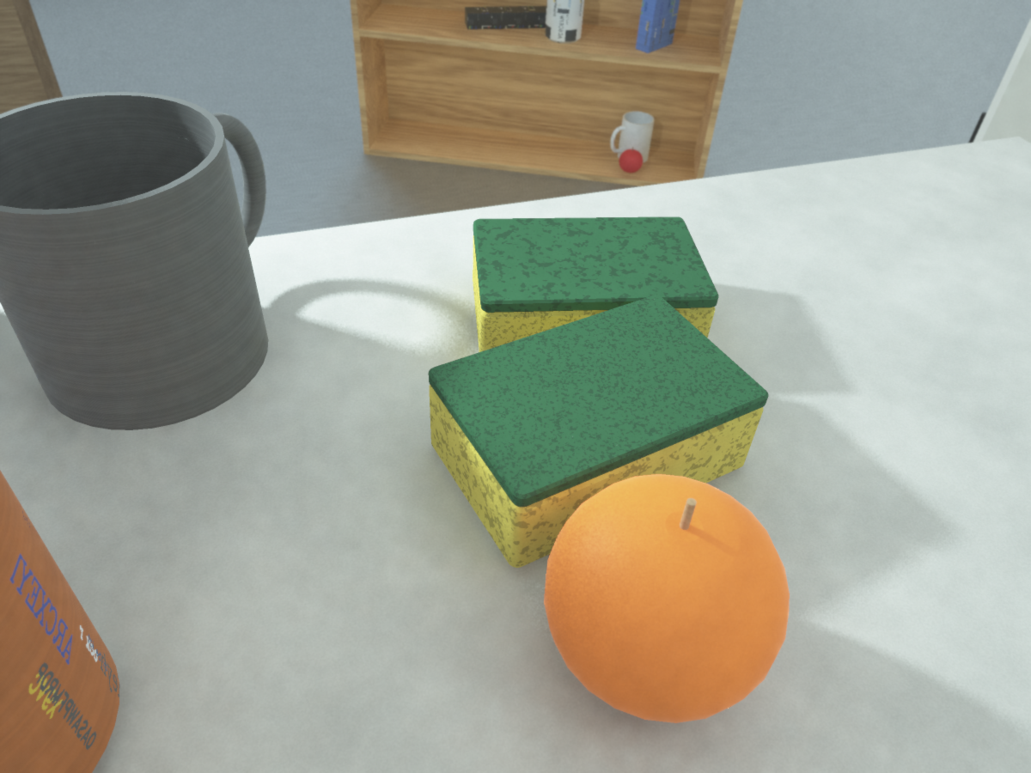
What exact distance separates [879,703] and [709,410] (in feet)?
0.343

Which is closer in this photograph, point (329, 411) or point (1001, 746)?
point (1001, 746)

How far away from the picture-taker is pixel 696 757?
0.229 m

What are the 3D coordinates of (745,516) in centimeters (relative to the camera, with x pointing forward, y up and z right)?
(22.0, -3.6, 6.3)

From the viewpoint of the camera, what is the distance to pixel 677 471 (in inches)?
11.24

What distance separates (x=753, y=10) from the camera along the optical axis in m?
3.084

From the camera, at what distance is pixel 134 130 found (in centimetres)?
32.1

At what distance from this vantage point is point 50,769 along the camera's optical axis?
0.197m

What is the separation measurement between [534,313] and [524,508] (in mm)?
106

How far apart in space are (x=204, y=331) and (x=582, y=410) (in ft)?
0.478

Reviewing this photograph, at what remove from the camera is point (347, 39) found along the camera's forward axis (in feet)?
8.796

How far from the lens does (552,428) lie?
0.879ft

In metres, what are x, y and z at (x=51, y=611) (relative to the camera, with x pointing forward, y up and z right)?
(0.189, -0.053, -0.110)

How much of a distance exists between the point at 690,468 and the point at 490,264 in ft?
0.408

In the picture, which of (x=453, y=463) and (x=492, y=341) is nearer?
(x=453, y=463)

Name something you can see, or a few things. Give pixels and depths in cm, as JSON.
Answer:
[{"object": "mug", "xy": [135, 267], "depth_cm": 26.8}]

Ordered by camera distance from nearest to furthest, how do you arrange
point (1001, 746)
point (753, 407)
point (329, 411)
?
point (1001, 746), point (753, 407), point (329, 411)

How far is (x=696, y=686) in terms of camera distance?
0.660 ft
